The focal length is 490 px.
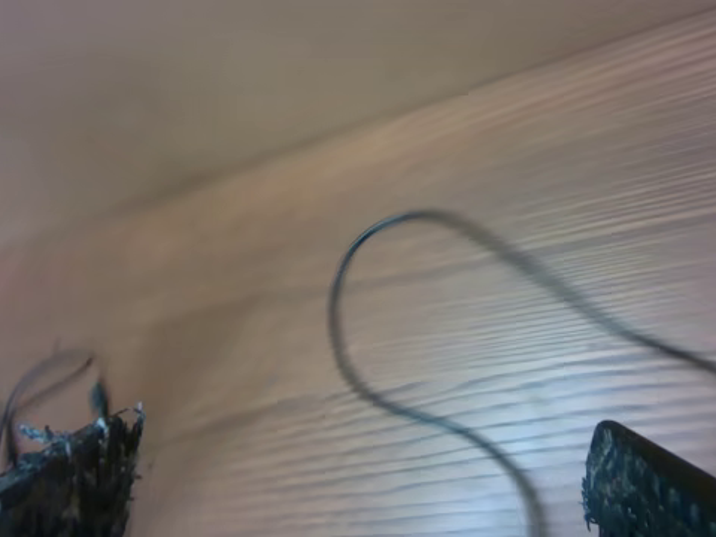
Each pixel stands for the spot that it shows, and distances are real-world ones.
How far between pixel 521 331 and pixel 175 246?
37.8 centimetres

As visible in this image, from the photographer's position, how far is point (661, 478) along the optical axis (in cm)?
7.2

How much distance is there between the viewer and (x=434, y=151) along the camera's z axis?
1.409 ft

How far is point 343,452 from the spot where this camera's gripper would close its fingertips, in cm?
28.6

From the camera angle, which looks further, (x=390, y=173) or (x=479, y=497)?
(x=390, y=173)

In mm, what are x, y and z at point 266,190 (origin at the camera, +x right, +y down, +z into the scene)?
(-95, -82, 505)

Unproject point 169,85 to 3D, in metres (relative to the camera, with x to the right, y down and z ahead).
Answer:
(-0.167, -0.162, 0.430)

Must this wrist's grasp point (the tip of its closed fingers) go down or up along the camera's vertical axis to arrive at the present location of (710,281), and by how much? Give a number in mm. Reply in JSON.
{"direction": "up", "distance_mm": 26}

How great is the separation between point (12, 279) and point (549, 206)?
677 mm

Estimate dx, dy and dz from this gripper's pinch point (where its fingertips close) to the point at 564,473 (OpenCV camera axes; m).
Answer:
(0.126, 0.093, 0.200)

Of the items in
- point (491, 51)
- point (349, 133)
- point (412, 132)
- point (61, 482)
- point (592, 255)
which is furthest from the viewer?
point (349, 133)

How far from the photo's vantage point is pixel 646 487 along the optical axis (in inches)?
2.95

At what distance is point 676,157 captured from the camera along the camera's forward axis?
336 millimetres

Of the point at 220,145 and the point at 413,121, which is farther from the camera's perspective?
the point at 220,145

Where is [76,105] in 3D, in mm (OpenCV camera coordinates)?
(-260, -151, 449)

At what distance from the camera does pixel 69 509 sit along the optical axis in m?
0.073

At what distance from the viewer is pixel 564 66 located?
1.326 feet

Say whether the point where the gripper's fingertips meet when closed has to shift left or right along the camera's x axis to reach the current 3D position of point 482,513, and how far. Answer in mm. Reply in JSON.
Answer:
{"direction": "right", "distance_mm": 78}

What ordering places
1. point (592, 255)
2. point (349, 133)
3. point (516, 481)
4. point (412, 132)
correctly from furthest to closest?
point (349, 133) → point (412, 132) → point (592, 255) → point (516, 481)

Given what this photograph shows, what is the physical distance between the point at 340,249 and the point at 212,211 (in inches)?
6.98

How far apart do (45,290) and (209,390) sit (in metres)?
0.320

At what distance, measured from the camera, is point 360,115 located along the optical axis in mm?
466

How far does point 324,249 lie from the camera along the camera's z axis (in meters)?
0.442

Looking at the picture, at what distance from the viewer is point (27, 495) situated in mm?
63

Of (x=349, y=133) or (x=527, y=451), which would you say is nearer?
(x=527, y=451)

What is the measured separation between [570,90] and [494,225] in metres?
0.134

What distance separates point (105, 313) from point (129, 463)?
51.2 cm
